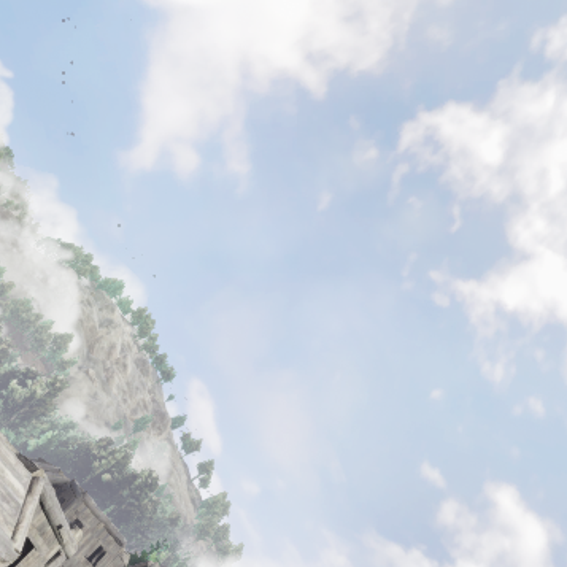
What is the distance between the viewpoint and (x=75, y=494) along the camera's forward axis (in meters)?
33.8

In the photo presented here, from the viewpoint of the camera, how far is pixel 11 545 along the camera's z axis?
13.0 metres

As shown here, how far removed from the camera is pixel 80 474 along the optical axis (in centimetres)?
8840

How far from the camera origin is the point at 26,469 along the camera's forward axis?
596 inches

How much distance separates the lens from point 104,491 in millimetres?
86871

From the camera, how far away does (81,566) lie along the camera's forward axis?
1318 inches

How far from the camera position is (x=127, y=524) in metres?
85.8

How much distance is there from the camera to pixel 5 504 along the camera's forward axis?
13.6m

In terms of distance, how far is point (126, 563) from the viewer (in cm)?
3746
